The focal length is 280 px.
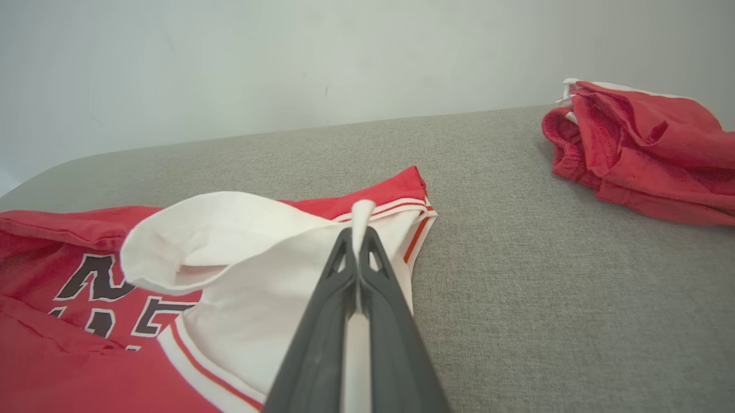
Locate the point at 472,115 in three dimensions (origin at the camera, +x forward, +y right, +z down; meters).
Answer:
(0.350, 0.131, -0.139)

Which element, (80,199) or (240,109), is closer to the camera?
(80,199)

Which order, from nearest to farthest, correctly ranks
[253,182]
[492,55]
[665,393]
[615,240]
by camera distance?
[665,393], [615,240], [253,182], [492,55]

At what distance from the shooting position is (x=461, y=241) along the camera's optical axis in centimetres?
19.1

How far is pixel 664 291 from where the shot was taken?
0.15 metres

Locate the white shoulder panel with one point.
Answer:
[229,229]

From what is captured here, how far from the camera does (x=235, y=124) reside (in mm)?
583

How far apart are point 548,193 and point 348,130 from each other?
9.57 inches

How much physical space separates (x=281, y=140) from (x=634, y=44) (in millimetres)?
525

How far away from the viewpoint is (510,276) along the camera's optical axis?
0.552 feet

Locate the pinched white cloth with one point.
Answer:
[363,211]

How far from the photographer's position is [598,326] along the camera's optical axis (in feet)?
0.47

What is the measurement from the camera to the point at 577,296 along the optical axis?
0.506ft

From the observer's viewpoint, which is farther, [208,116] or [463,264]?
[208,116]

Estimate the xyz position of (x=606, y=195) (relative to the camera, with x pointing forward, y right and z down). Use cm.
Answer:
(18.7, 16.2, -2.1)

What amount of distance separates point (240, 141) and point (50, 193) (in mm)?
293

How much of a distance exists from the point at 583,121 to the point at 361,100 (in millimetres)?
381

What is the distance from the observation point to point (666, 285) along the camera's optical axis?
0.493 ft

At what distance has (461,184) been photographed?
234 millimetres
